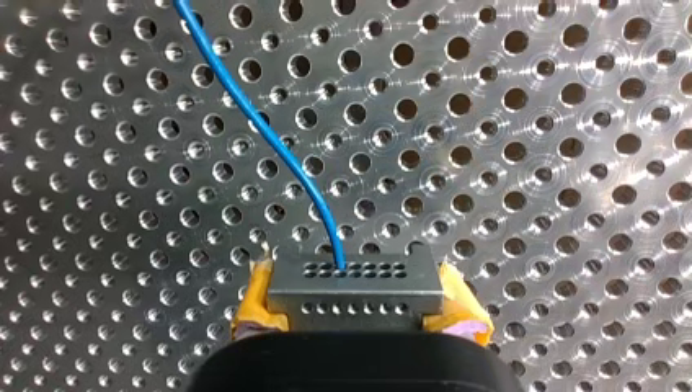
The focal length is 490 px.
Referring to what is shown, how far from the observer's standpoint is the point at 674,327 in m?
0.20

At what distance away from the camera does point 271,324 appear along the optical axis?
12.1 cm

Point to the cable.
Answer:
[283,151]

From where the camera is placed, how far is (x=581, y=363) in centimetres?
21.8

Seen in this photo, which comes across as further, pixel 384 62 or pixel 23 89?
pixel 23 89

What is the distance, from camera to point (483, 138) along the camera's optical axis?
0.19 metres

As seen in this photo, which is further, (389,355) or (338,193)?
(338,193)

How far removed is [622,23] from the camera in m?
0.17

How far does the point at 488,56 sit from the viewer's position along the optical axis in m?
0.18

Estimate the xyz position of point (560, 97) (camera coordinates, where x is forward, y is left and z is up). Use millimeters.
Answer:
(181, -78, 41)

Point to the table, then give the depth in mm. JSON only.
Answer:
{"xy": [529, 167], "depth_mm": 191}

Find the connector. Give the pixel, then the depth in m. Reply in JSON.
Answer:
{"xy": [354, 289], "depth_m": 0.120}

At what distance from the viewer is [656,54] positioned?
0.563 ft

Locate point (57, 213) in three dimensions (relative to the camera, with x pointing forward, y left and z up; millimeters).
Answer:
(232, 136, -2)

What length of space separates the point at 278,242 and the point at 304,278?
0.10 m

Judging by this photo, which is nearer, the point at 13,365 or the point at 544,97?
the point at 544,97

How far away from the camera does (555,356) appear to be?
218 mm

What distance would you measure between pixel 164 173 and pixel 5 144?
3.03 inches

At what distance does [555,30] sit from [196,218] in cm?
16.6

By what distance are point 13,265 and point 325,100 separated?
185mm
